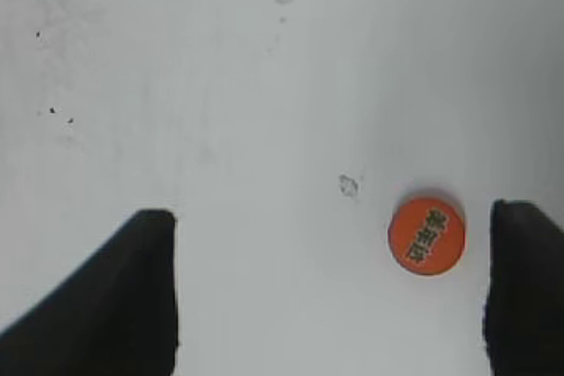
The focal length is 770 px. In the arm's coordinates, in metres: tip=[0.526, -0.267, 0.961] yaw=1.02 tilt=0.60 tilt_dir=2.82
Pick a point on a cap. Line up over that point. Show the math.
Cap: pixel (426, 233)
Where the gripper would land: (396, 241)
Error right in the picture ≈ 0.011 m
Error up in the picture ≈ 0.003 m
Picture right, in the arm's axes = (cos(yaw), sin(yaw)) = (cos(1.02), sin(1.02)) = (0.523, 0.852)
Picture up, in the arm's axes = (-sin(yaw), cos(yaw)) = (-0.852, 0.523)
Move = error right × picture right + error up × picture up = 0.011 × (0.523, 0.852) + 0.003 × (-0.852, 0.523) = (0.003, 0.011) m
Goal = tip + move = (0.526, -0.267) + (0.003, 0.011) = (0.529, -0.256) m
Distance to move = √(0.003² + 0.011²) = 0.011 m
Lined up before moving (within 0.02 m)? 0.011 < 0.02, so yes
